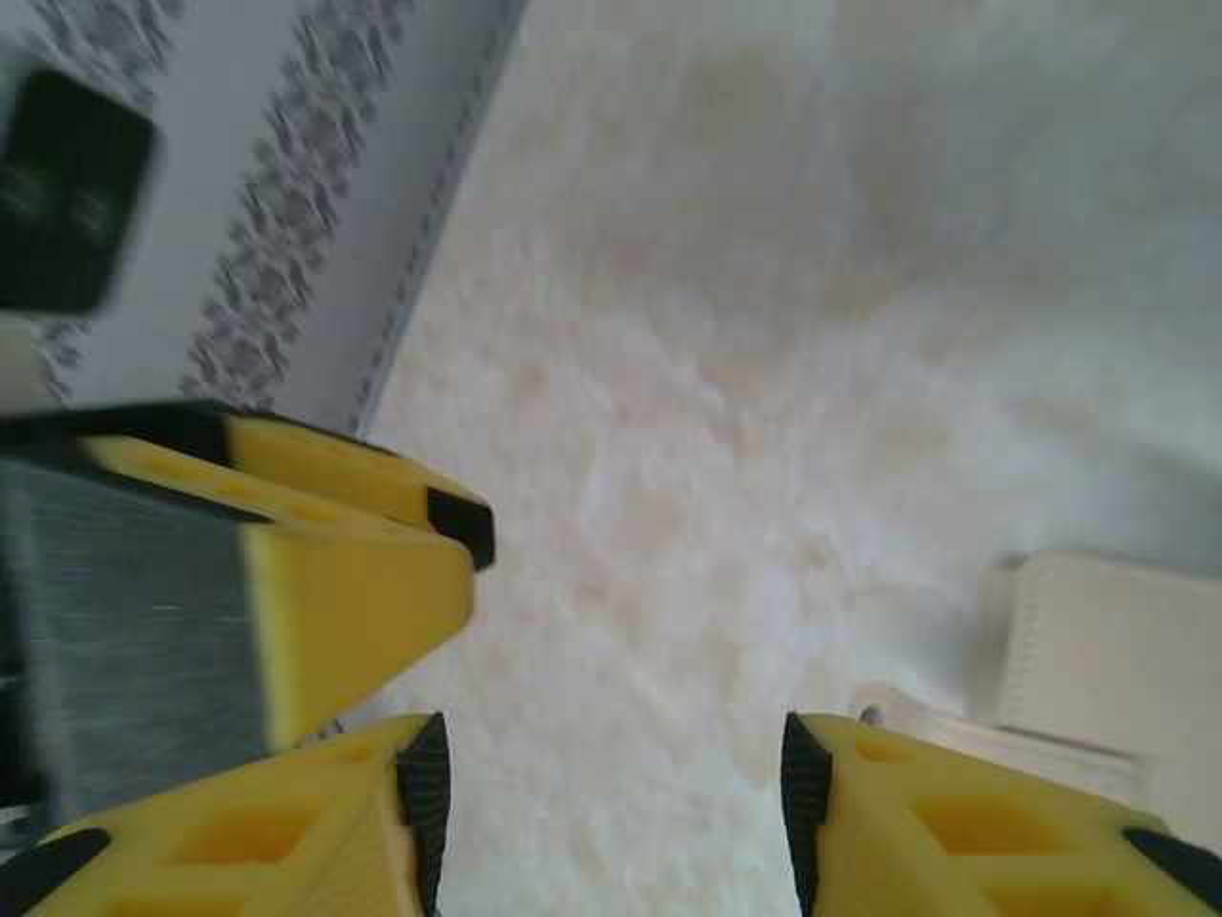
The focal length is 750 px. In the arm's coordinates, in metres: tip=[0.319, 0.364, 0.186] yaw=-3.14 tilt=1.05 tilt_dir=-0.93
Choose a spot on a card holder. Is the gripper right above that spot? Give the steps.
Card holder: pixel (1117, 648)
Where the gripper would land: (1057, 727)
Gap right in the image ≈ 0.018 m
Gap up in the image ≈ 0.020 m
Image right, in the arm's axes = (cos(yaw), sin(yaw)) = (cos(-3.14), sin(-3.14)) = (-1.000, -0.002)
Image up, in the arm's axes = (-sin(yaw), cos(yaw)) = (0.002, -1.000)
Move = gap right × image right + gap up × image up = 0.018 × (-1.000, -0.002) + 0.020 × (0.002, -1.000) = (-0.018, -0.020) m
Target = tip + move = (0.319, 0.364) + (-0.018, -0.020) = (0.301, 0.344) m
Distance to move = √((-0.018)² + (-0.020)²) = 0.027 m
Lined up (within 0.02 m)? 0.027 ≥ 0.02, so no
